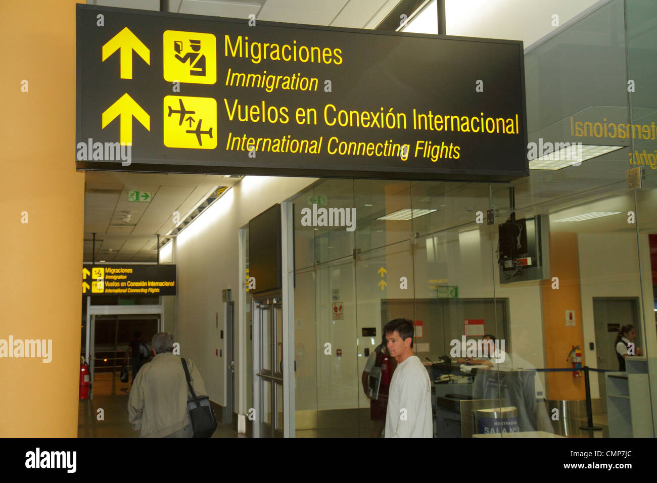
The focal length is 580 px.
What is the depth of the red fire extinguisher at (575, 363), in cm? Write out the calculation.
Edges: (574, 345), (574, 377)
Actual size ≈ 18.8 cm
Size in the image = 377 - 345 = 32 px
Depth = focal length · actual size / size in the image = 580 · 18.8 / 32 = 340.8 cm
